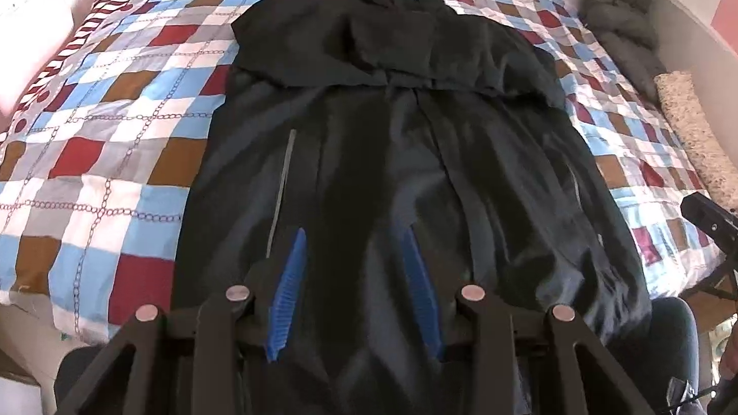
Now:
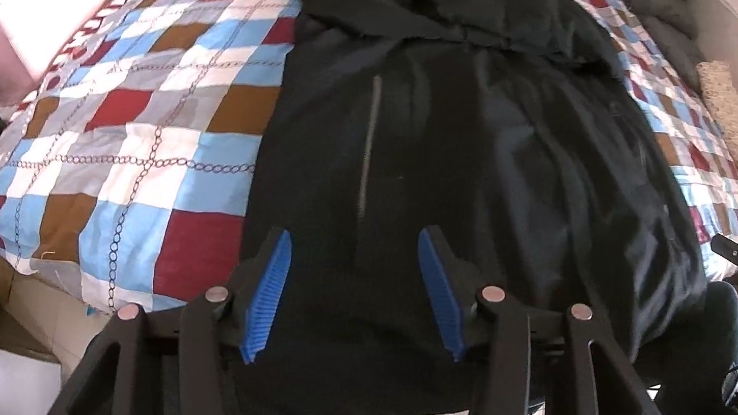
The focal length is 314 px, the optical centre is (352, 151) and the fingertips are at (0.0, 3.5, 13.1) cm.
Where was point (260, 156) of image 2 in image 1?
[187, 208]
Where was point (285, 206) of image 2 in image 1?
[205, 256]
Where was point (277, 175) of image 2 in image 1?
[199, 227]
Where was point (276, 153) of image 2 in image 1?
[200, 206]
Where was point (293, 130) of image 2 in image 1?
[214, 186]
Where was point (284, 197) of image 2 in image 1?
[204, 248]
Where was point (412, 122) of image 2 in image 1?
[319, 178]
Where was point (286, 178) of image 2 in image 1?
[206, 231]
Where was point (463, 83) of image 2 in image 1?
[375, 134]
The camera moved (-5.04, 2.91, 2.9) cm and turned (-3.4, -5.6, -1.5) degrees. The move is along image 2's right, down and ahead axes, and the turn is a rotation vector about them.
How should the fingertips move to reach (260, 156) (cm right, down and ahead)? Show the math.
Match in image 1: (187, 208)
Lens distortion: too large to triangulate
Depth by eye ≈ 22.0 cm
Right of the camera ≈ -6.6 cm
Down from the camera ≈ 0.3 cm
From the fingertips = (right, down, depth) - fingertips = (-6.6, 0.3, 22.0) - (0.0, 3.5, 13.1) = (-6.6, -3.2, 8.9) cm
Would closing now pinch that exact spot? no
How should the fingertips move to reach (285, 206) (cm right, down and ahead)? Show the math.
Match in image 1: (205, 256)
Lens distortion: too large to triangulate
Depth by eye ≈ 19.8 cm
Right of the camera ≈ -4.3 cm
Down from the camera ≈ 3.6 cm
From the fingertips = (right, down, depth) - fingertips = (-4.3, 3.6, 19.8) - (0.0, 3.5, 13.1) = (-4.3, 0.1, 6.7) cm
Would closing now pinch that exact spot? no
